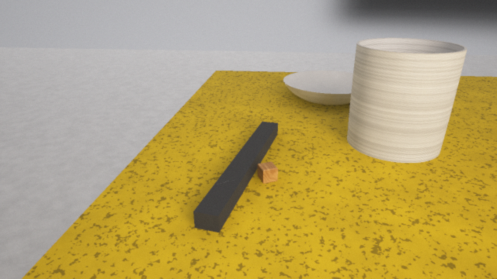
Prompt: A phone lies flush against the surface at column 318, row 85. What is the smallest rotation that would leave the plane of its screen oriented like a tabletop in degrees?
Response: 30

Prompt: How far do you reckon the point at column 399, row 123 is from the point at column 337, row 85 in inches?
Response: 13

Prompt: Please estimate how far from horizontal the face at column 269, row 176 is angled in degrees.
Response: 90

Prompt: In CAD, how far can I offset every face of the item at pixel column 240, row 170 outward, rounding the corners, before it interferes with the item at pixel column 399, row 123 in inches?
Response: 4

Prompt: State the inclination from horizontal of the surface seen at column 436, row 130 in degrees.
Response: 88

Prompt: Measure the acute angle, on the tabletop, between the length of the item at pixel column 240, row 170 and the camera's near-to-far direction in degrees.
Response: 17

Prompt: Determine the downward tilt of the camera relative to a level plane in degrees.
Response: 24

